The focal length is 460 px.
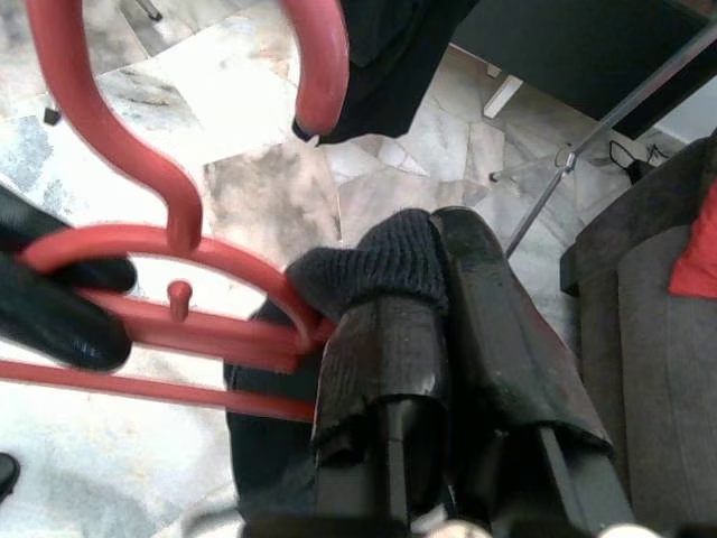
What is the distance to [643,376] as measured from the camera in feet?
2.628

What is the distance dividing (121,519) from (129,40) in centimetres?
99.3

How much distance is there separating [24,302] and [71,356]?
16 millimetres

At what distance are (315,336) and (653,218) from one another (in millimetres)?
1004

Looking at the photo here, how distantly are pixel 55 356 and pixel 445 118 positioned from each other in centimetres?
127.8

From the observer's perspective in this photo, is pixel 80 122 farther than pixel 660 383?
No

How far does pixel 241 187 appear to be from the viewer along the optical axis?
3.200 feet

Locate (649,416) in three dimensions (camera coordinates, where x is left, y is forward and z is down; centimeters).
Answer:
(-49.7, 76.7, 25.5)

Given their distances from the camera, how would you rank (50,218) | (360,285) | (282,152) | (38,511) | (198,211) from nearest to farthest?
1. (360,285)
2. (198,211)
3. (50,218)
4. (38,511)
5. (282,152)

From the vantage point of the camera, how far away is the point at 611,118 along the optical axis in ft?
2.756

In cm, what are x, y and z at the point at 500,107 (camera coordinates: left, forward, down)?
(-40.8, 128.6, -45.3)

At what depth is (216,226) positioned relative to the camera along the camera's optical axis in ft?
3.029

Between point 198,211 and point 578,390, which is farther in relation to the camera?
point 198,211

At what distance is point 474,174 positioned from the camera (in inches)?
47.56

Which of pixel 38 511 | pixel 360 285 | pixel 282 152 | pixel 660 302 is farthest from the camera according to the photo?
pixel 282 152

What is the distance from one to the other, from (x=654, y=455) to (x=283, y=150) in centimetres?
92.4

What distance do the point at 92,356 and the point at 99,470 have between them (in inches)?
29.76

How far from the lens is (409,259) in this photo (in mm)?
69

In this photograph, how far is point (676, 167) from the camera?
0.892 m

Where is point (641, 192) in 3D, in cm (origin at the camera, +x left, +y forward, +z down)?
(-60.1, 95.1, -15.6)

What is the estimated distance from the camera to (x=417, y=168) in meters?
1.151

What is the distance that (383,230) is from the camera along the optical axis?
0.258 ft

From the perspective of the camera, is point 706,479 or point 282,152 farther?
point 282,152
